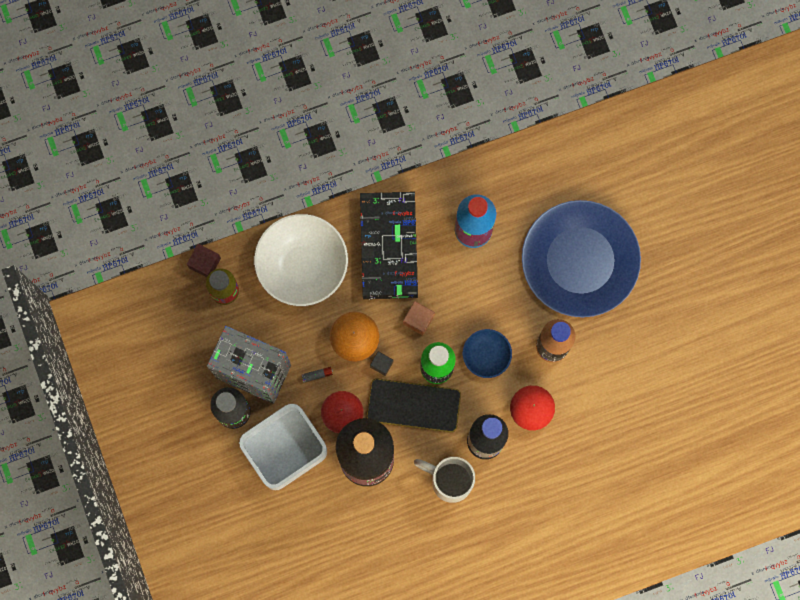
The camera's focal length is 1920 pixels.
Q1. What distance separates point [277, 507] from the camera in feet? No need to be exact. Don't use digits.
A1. Ten feet

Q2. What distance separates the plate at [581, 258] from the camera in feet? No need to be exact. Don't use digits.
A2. Ten feet

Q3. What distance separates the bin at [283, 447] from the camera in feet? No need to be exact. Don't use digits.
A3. Ten feet

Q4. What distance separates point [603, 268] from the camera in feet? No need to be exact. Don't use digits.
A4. Ten feet

